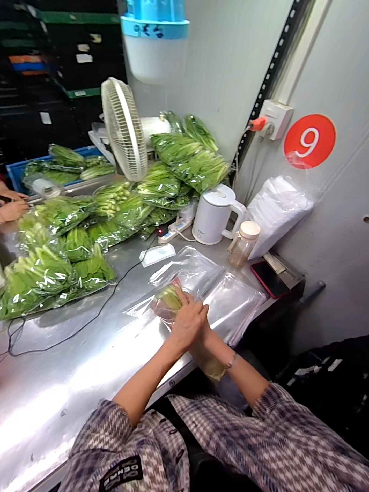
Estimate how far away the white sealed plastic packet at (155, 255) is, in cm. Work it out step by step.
Edges: (140, 261), (173, 247)
Real size ≈ 15.8 cm
Apparent size = √((173 - 140)² + (261 - 247)²) = 36 px
Focal length ≈ 190 px
Distance from the camera = focal length × real size / apparent size = 190 × 15.8 / 36 = 83.4 cm
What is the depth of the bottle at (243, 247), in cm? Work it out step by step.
Edges: (254, 222), (231, 266)
Real size ≈ 19.7 cm
Apparent size = √((254 - 231)² + (266 - 222)²) = 50 px
Distance from the camera = focal length × real size / apparent size = 190 × 19.7 / 50 = 74.9 cm
